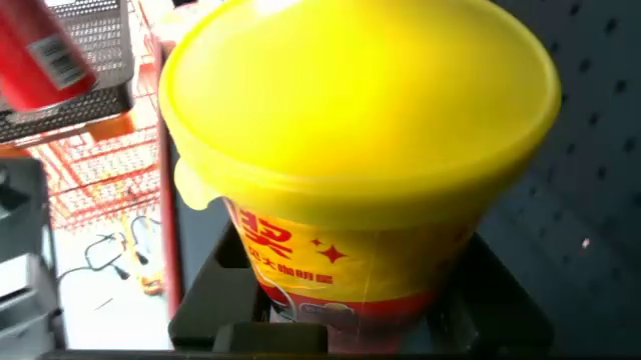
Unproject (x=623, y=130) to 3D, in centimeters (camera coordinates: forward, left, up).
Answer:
(21.5, -20.1, 3.2)

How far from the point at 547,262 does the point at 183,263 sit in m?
0.307

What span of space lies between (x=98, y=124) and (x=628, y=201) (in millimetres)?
756

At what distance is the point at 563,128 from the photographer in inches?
9.72

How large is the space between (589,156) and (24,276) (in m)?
0.606

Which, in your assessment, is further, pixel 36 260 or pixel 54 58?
pixel 36 260

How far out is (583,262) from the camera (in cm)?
24.8

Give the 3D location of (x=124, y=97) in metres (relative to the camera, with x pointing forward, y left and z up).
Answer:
(0.614, 0.365, 0.152)

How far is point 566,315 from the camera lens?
25.5 cm

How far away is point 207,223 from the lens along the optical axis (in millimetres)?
316

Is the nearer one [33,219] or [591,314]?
[591,314]

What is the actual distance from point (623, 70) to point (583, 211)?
0.332ft

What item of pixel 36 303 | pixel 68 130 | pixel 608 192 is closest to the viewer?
pixel 608 192

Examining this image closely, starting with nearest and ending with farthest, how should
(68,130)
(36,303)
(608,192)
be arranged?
(608,192)
(36,303)
(68,130)

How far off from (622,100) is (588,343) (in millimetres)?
177

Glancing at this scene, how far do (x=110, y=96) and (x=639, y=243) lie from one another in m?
0.736

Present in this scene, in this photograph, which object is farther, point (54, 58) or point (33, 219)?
point (33, 219)

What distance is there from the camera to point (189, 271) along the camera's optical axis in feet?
0.918

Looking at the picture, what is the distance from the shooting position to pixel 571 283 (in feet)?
0.831

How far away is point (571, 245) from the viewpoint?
255 millimetres

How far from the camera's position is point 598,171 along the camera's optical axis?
0.233m

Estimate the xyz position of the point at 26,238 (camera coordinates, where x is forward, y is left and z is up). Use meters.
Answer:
(0.446, 0.400, -0.083)

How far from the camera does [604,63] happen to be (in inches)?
8.54
